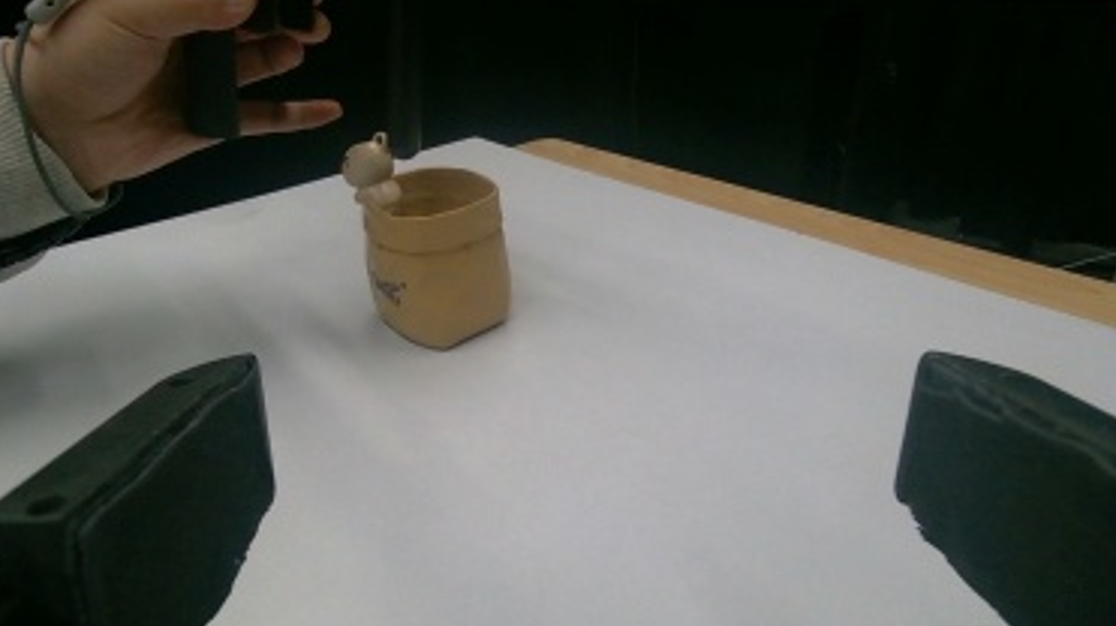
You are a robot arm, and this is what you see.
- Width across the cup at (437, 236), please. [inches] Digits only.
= 3.0
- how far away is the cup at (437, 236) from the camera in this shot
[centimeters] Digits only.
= 32.2
